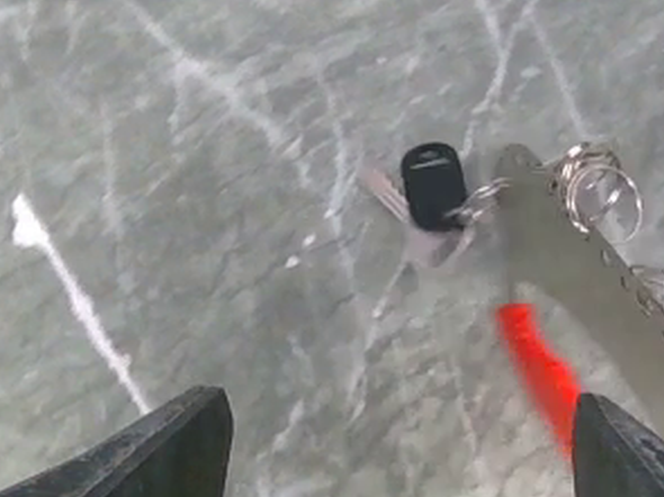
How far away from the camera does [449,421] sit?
0.30 m

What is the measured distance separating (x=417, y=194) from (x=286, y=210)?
0.158ft

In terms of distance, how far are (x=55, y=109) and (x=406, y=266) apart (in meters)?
0.14

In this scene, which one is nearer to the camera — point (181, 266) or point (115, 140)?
point (181, 266)

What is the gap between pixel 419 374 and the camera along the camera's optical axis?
30.4 cm

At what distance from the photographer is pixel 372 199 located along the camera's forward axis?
33.4cm

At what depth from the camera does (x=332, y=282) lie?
31.8cm

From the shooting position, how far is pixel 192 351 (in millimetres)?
303

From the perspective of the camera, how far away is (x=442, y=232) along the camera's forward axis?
329 mm

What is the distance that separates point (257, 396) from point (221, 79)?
12.9 centimetres

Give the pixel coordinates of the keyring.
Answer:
(597, 187)

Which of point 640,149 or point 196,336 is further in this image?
point 640,149

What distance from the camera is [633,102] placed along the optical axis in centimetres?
36.2

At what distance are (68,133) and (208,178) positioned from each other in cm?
5.3

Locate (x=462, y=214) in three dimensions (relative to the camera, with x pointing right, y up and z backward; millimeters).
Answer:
(49, 13, -330)

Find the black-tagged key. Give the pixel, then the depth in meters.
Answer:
(433, 183), 0.328 meters

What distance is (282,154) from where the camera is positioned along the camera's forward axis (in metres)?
0.34

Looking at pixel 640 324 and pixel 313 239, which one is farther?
pixel 313 239

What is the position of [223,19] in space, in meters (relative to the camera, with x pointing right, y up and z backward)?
(-0.042, 0.091, -0.367)
